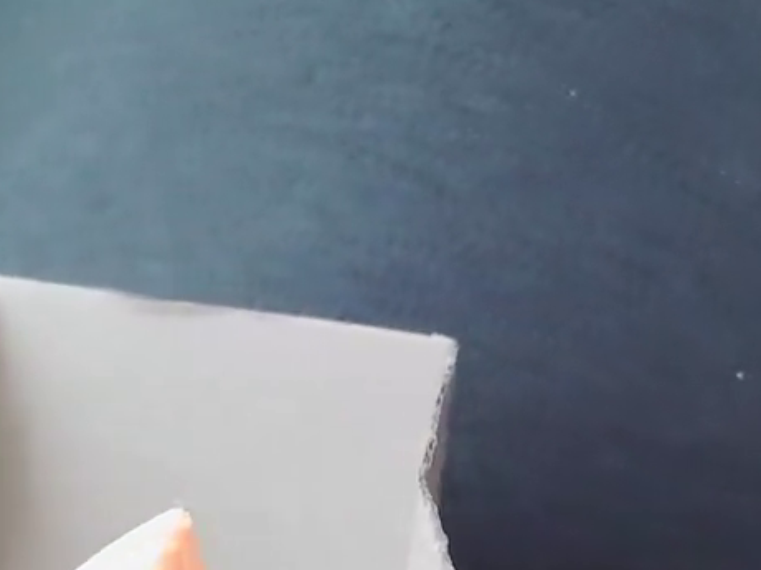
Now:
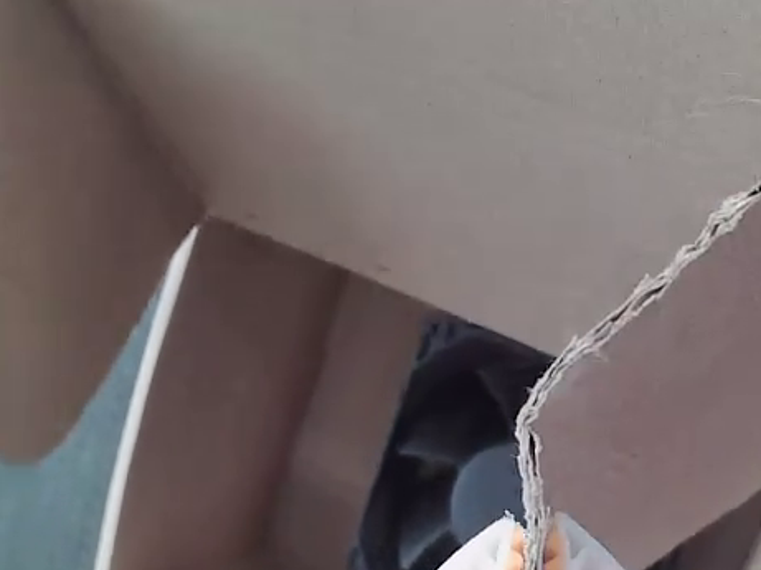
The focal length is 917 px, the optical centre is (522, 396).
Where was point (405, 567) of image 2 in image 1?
out of view
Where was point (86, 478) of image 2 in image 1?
out of view
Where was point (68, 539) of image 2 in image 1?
out of view
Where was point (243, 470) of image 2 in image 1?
out of view
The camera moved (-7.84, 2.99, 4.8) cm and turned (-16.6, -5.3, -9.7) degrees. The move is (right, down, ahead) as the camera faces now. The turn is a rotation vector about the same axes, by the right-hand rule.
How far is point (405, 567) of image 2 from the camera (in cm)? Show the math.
Same point in image 1: out of view, so can't triangulate
Depth by eye: about 27.2 cm
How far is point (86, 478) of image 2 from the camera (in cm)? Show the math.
Same point in image 1: out of view, so can't triangulate
Depth by eye: about 36.6 cm
